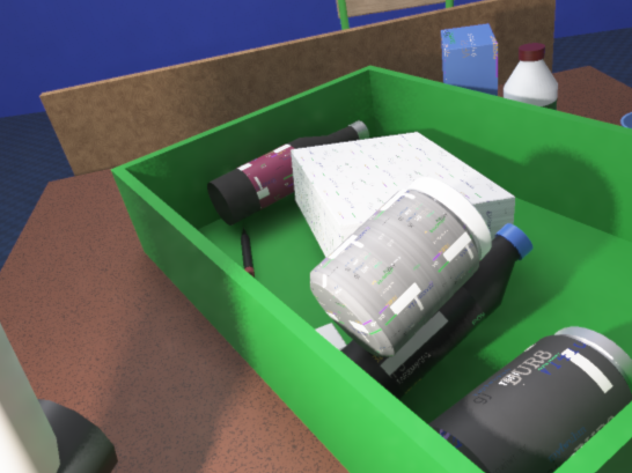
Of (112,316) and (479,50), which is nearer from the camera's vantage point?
(112,316)

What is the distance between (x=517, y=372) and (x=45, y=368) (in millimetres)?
470

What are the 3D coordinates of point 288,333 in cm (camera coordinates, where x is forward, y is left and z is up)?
(41.8, 1.9, -6.9)

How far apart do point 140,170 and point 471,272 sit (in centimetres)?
44.8

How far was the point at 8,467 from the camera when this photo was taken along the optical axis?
28.9cm

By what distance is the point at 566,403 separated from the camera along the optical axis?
0.366 meters

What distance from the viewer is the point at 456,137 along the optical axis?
764mm

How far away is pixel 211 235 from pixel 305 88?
1.635 feet

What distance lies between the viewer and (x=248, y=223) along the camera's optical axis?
0.781m

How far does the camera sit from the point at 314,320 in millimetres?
595

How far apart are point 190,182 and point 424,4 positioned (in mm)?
1667

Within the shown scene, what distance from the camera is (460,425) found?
0.362 meters

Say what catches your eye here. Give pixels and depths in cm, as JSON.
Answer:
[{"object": "bottle", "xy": [269, 176], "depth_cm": 73.8}, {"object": "jar", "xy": [542, 407], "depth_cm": 36.3}]

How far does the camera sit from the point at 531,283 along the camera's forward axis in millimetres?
585

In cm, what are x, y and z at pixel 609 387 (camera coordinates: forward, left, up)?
(37.6, -18.9, -9.8)

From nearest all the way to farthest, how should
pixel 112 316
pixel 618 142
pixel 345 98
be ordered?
1. pixel 618 142
2. pixel 112 316
3. pixel 345 98

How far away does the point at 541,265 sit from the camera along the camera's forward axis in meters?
0.606

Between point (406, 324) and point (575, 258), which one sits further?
point (575, 258)
